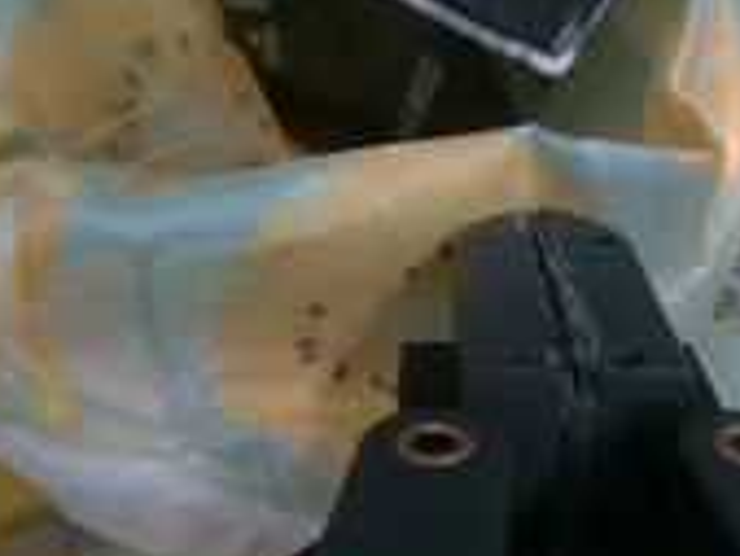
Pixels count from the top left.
Of the spot at pixel x=654, y=483 and the spot at pixel x=348, y=396, the lower depth value goes to the spot at pixel x=654, y=483.
The distance from the camera to the spot at pixel x=632, y=334 comes out to 0.081 meters.
From the lens, the spot at pixel x=632, y=343 is about 0.079 meters away.
From the lens, the spot at pixel x=374, y=527 is about 0.063 meters away.
